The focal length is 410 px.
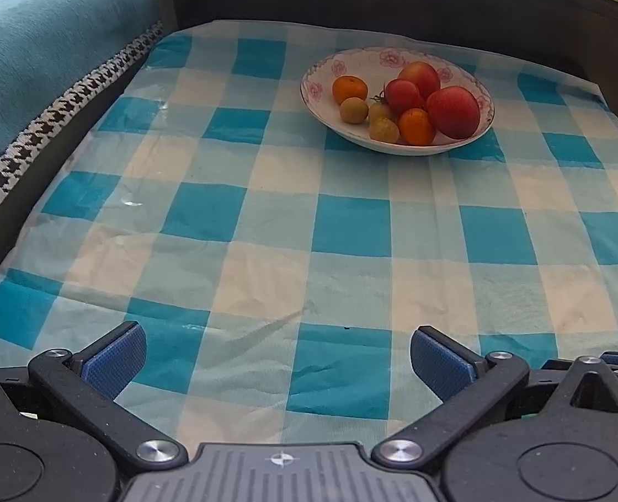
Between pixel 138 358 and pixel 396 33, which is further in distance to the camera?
pixel 396 33

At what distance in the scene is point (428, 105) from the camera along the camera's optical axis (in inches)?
12.51

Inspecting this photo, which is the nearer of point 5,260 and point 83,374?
point 83,374

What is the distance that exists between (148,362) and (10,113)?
0.232m

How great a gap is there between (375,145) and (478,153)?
11.2 cm

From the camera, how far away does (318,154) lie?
13.74 inches

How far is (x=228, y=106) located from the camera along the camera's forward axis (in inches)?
15.50

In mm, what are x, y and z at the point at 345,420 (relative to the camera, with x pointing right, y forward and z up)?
(21, 209, -92)

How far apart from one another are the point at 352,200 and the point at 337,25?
239 mm

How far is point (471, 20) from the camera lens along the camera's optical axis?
385 millimetres

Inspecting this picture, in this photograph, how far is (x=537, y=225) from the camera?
0.958 ft

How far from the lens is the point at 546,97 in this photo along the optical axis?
0.403 metres

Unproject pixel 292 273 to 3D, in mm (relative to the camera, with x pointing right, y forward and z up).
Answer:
(-11, 272, -15)

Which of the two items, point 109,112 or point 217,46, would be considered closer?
point 109,112

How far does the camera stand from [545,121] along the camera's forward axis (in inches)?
14.84

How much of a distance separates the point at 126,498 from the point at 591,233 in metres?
0.352

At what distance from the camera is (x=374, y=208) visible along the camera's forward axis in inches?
12.20

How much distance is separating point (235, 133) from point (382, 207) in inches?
6.11

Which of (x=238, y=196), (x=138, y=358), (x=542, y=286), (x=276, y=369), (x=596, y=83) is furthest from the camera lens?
(x=596, y=83)

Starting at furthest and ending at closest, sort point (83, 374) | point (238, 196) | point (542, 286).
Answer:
1. point (238, 196)
2. point (542, 286)
3. point (83, 374)

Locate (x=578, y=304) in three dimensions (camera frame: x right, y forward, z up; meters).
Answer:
(0.191, 0.244, -0.039)

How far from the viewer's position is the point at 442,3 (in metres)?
0.376

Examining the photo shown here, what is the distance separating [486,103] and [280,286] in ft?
0.860
